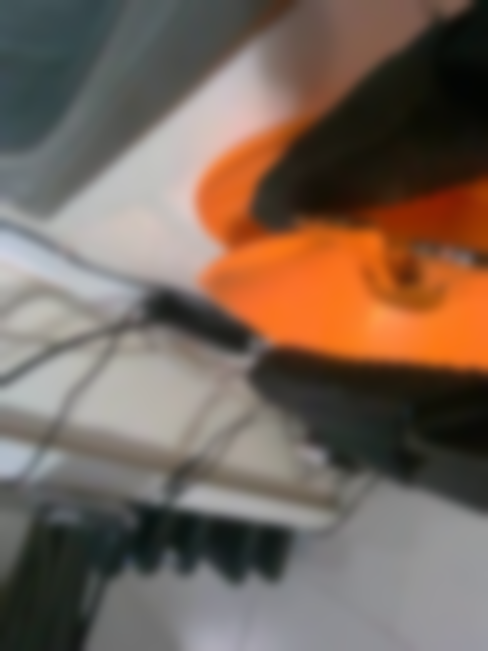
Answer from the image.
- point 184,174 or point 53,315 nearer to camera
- Point 184,174
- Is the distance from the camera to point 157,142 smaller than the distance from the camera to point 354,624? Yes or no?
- Yes
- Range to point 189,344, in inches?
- Roughly 21.2 in
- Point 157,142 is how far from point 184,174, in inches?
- Roughly 1.0 in
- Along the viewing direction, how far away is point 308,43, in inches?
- Roughly 5.1 in
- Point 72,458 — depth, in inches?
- Roughly 17.1 in
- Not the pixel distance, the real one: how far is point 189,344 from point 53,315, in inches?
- Roughly 6.6 in
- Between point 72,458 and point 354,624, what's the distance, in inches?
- Roughly 21.0 in
